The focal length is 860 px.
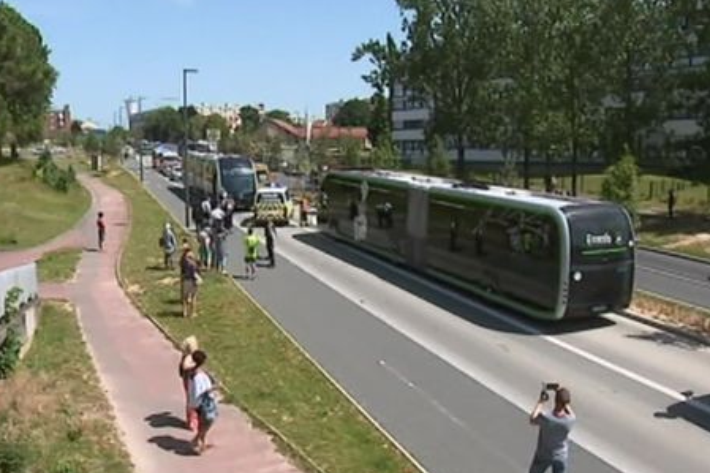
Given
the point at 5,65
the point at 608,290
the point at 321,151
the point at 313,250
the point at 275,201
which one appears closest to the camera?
the point at 5,65

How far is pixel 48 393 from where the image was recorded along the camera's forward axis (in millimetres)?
13510

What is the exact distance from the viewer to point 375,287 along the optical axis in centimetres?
2535

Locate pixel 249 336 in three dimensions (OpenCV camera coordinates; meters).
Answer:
(-2.22, 2.09, 18.20)

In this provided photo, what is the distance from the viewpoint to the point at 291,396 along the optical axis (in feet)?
45.7

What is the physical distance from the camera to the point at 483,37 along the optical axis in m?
58.8

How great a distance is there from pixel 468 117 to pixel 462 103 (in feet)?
4.62

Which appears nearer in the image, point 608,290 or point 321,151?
point 608,290

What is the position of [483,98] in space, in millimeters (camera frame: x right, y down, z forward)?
(9003, -9670, 60204)

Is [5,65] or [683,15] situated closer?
[5,65]

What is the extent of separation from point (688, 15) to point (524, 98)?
11485mm

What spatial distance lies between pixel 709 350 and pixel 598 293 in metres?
2.69

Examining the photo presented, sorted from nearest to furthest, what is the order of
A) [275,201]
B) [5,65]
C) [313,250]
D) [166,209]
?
[5,65]
[313,250]
[275,201]
[166,209]

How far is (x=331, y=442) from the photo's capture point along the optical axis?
11.9 m

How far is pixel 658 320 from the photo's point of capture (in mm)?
20168

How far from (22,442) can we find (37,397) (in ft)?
8.91

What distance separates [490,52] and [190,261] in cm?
4271

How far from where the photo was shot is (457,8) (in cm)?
6112

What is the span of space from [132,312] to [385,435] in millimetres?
10434

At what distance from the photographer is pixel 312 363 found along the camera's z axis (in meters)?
16.0

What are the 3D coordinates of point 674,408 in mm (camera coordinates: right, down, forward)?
(5200, 2806, 13910)

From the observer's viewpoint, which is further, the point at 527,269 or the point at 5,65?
the point at 527,269

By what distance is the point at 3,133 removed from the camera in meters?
15.4
